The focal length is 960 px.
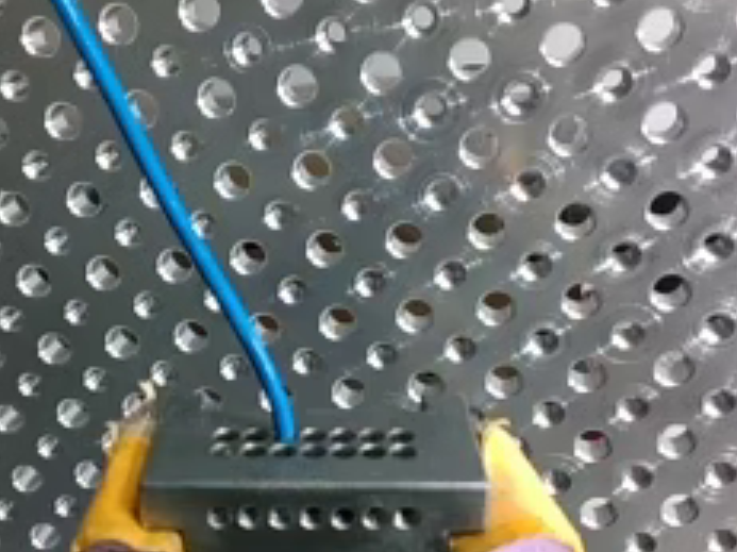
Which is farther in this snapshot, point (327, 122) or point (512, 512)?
point (327, 122)

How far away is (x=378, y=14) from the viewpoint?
0.724ft

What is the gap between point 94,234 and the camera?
0.807 ft

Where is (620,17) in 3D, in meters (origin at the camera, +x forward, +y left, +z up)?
(0.216, -0.054, 0.055)

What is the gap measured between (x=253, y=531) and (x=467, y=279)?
12.7cm

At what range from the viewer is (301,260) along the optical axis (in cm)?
24.2

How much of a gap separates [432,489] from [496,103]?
12.5 centimetres

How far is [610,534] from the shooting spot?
259 millimetres

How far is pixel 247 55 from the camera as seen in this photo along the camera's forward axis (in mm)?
227

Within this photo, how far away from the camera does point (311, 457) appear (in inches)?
4.97

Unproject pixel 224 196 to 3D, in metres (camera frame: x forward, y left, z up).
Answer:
(0.239, 0.036, 0.020)

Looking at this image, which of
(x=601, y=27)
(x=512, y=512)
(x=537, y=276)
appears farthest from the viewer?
(x=537, y=276)

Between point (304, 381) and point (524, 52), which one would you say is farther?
point (304, 381)

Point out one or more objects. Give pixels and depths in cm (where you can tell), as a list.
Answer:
- blue cable [145,161]
- perforated table [652,161]: 22.5 cm
- connector [314,480]: 12.1 cm

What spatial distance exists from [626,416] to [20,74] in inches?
6.85

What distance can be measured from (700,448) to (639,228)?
61 mm

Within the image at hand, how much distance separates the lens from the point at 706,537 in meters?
0.256

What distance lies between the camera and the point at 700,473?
0.250 meters
